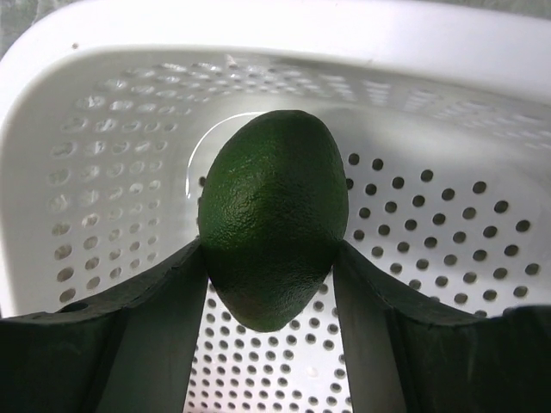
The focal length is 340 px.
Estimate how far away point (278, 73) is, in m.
0.09
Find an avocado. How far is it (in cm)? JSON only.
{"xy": [274, 204], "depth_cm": 11.4}
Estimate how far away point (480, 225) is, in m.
0.14
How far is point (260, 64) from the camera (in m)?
0.08
